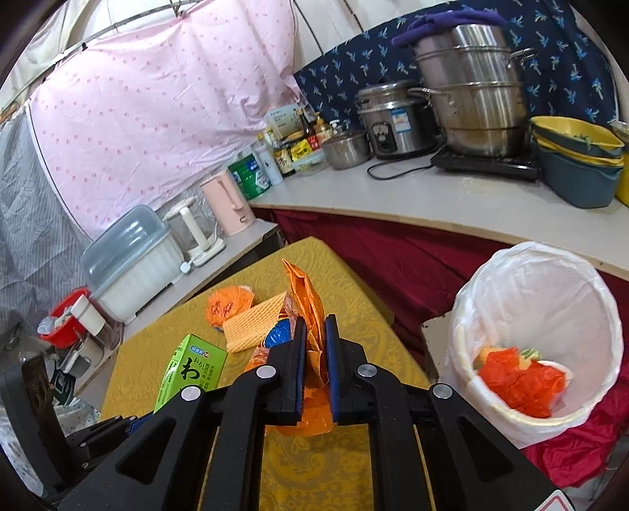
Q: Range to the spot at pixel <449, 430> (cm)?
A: ~4.6 centimeters
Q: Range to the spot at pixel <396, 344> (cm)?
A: ~27.7 centimeters
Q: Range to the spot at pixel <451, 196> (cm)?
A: ~42.6 centimeters
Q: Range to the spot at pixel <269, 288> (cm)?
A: ~47.4 centimeters
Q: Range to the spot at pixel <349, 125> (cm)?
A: ~111.2 centimeters
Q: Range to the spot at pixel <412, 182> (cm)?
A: ~54.5 centimeters
